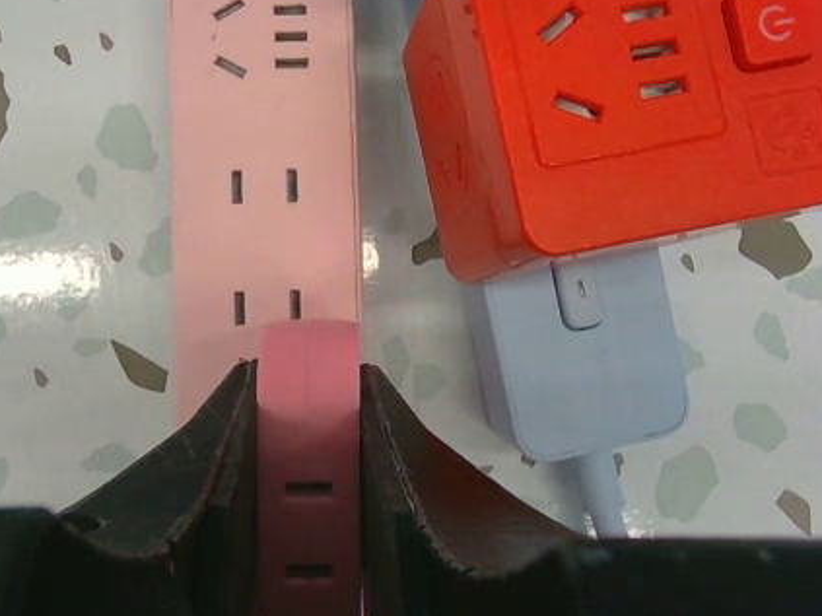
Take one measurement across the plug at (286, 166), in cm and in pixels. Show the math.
Actual size: about 4.2 cm
Edges: (173, 168), (354, 165)
Size in the image = sqrt((354 - 173)^2 + (168 - 165)^2) = 181 px
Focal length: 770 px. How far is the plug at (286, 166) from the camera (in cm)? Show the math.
Depth = focal length * actual size / size in the image = 770 * 4.2 / 181 = 17.9 cm
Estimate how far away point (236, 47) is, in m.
0.18
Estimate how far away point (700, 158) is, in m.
0.12
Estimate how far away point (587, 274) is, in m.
0.18
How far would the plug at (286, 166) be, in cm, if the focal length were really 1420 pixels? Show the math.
Depth = focal length * actual size / size in the image = 1420 * 4.2 / 181 = 33.0 cm
